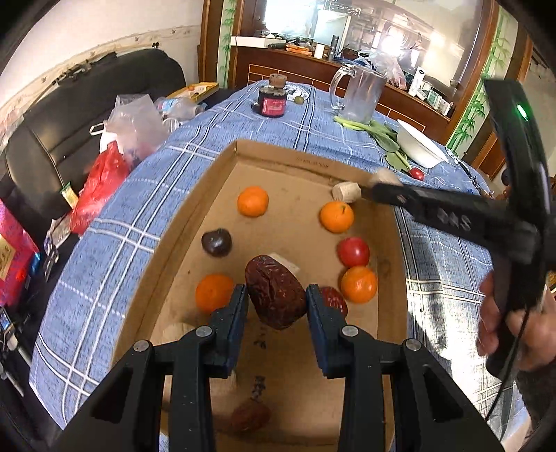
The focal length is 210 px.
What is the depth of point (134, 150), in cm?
53.3
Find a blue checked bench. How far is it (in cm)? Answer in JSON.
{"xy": [115, 229], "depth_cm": 17.7}
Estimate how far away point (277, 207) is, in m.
0.238
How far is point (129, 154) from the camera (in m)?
0.537
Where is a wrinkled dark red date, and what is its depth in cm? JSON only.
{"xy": [275, 292], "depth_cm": 10.7}
